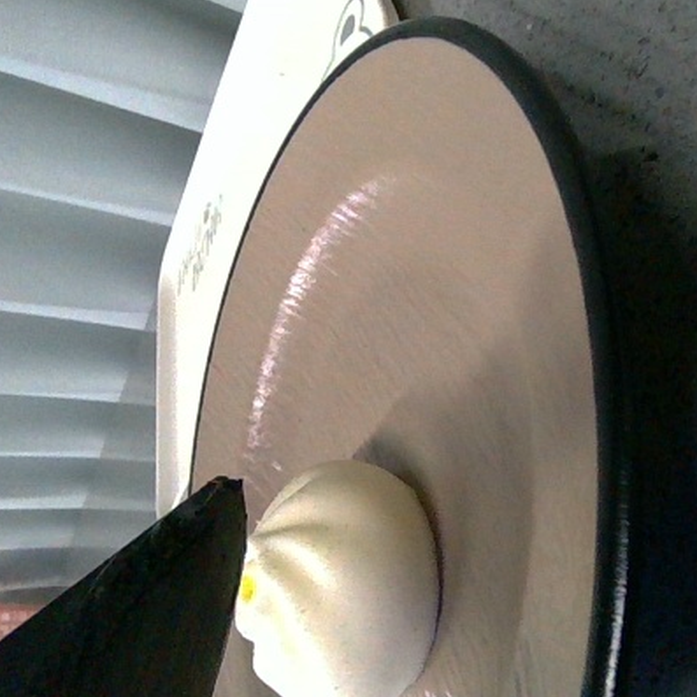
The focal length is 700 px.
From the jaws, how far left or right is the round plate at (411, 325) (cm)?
left: 2.0 cm
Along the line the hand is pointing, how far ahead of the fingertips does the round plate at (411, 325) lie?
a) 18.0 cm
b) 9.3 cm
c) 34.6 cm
b) 9.3 cm
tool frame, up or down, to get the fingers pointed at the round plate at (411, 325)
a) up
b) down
b) down
